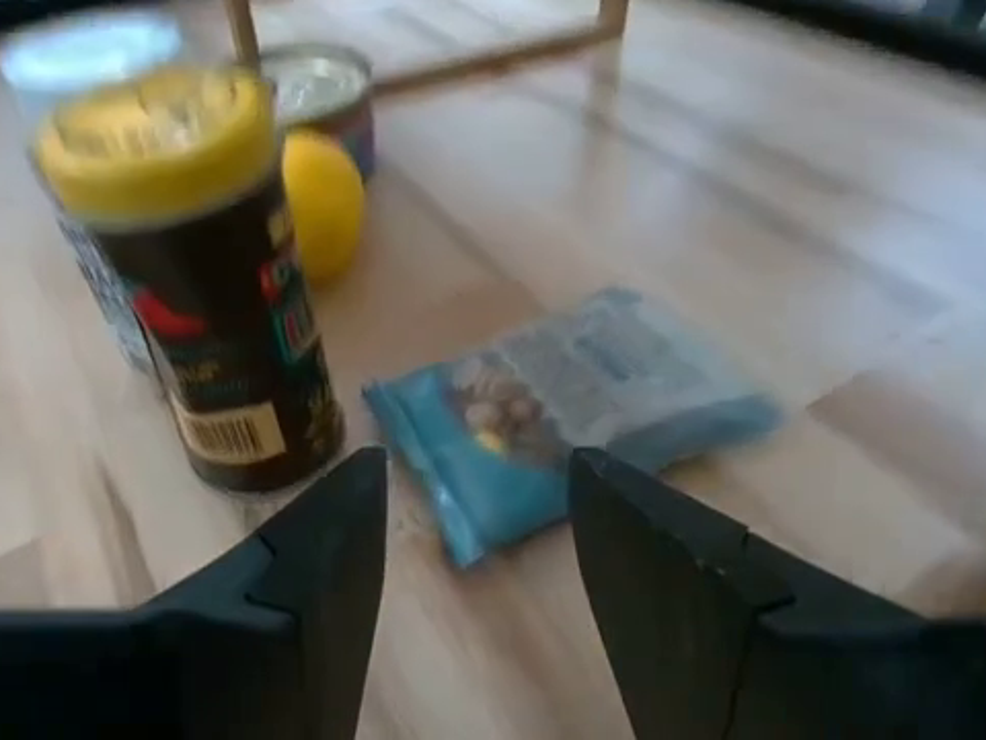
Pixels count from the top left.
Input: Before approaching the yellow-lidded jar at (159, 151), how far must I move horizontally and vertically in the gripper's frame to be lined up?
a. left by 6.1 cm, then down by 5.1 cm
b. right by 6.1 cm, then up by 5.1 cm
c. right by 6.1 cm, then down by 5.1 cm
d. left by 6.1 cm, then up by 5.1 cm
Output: d
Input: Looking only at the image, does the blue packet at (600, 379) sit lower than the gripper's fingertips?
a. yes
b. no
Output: b
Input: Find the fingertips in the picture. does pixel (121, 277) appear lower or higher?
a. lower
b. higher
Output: b
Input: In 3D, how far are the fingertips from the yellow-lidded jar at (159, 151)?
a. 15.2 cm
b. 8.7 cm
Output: b
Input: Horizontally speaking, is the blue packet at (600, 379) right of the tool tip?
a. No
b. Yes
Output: b
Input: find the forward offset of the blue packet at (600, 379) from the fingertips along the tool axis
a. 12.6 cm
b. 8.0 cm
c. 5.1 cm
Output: b
